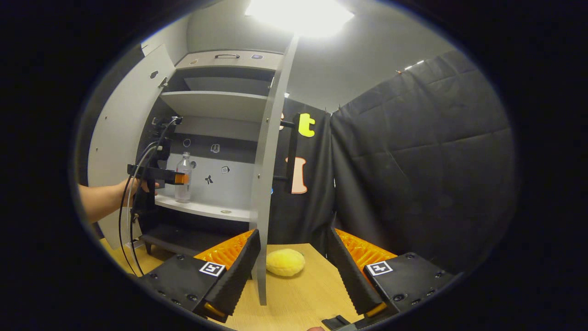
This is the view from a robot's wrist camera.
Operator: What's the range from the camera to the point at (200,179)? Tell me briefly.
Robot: 60.4 cm or so.
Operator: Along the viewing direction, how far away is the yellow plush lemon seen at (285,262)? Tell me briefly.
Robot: 52.1 cm or so.
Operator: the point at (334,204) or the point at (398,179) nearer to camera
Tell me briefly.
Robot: It's the point at (398,179).
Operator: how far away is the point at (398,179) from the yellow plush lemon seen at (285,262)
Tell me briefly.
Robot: Estimated: 73.3 cm.
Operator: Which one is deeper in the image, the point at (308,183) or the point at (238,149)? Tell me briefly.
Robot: I think the point at (308,183).
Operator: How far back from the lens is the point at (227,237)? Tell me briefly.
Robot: Somewhere near 56.4 cm.
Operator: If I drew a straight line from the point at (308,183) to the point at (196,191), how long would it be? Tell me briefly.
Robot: Around 78.2 cm.
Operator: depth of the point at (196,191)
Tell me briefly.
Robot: About 59.5 cm.
